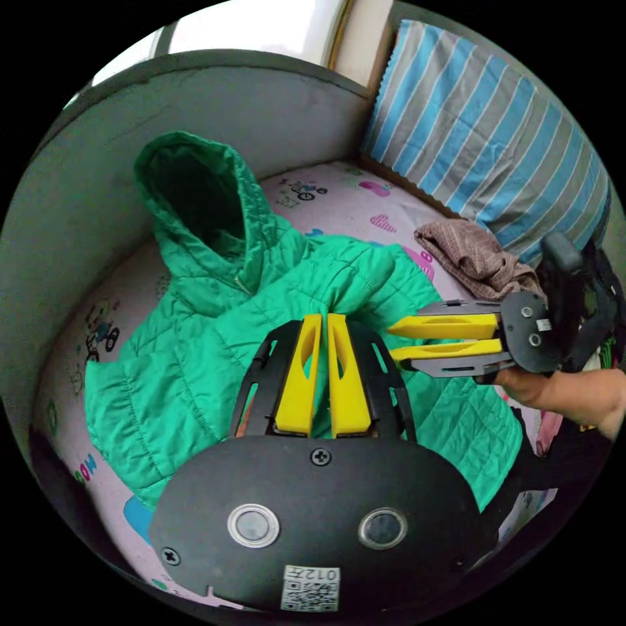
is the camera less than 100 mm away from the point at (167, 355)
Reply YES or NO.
NO

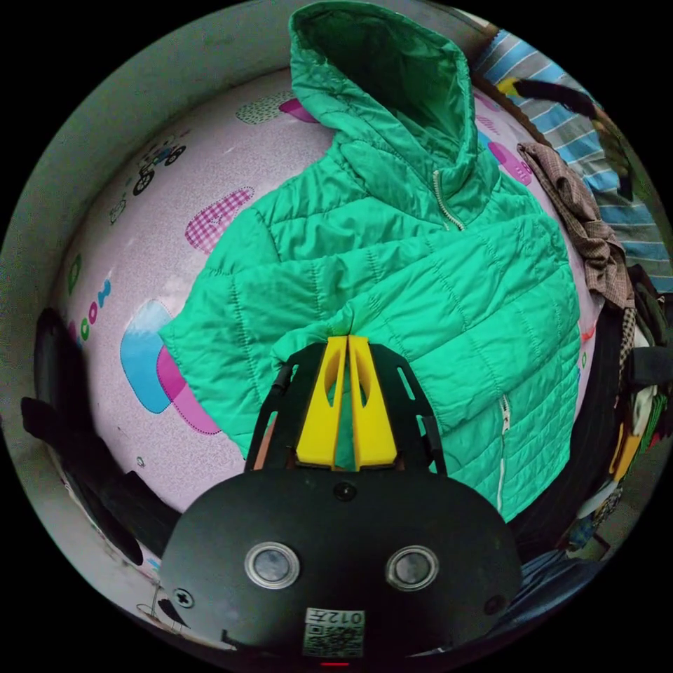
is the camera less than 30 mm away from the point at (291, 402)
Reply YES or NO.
NO

